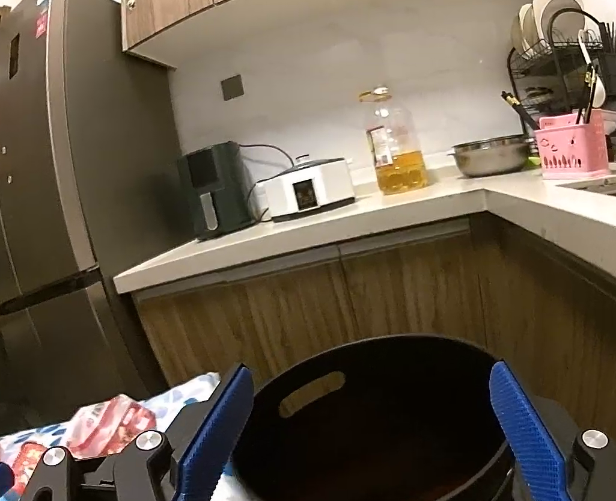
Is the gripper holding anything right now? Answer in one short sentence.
No, the gripper's jaws are open and nothing is held between them.
Estimate, in the real 3D scene, the distance from the surface at x=229, y=428 to the black bin at x=377, y=461. Answer in m. Round it.
0.34
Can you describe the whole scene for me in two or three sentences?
This is a kitchen with wood-look cabinets under a pale countertop and a tall dark refrigerator on the left. Appliances, a bottle of yellow oil, a metal bowl and a dish rack sit along the counter. In the foreground, two blue-padded gripper fingers frame a large black container, with a patterned cloth and some red packaging at the lower left.
What's the z-distance of the surface at x=533, y=465 from the camera in m? Round it.
0.07
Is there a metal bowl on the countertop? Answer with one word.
Yes
Find the distance between the surface at x=385, y=185 and the camera. Answer in m. Round it.
1.09
